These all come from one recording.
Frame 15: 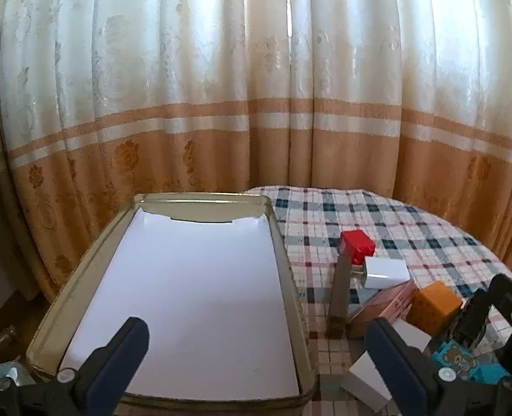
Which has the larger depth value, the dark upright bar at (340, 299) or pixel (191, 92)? pixel (191, 92)
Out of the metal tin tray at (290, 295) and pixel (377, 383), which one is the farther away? the metal tin tray at (290, 295)
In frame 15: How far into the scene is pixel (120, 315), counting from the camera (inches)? 8.0 in
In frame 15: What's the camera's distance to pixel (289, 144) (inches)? 21.4 in
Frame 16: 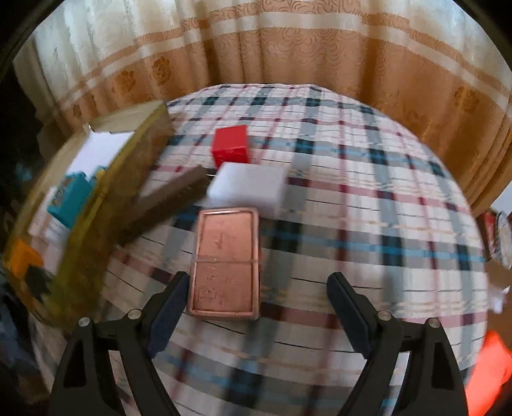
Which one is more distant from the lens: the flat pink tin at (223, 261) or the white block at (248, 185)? the white block
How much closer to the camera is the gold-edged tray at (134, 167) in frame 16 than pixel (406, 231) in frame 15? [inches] 7.8 in
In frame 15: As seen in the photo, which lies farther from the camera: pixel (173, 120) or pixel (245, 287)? pixel (173, 120)
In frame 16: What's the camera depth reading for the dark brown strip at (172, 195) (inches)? 5.5 in
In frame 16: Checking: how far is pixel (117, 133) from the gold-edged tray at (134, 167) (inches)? 6.2 in
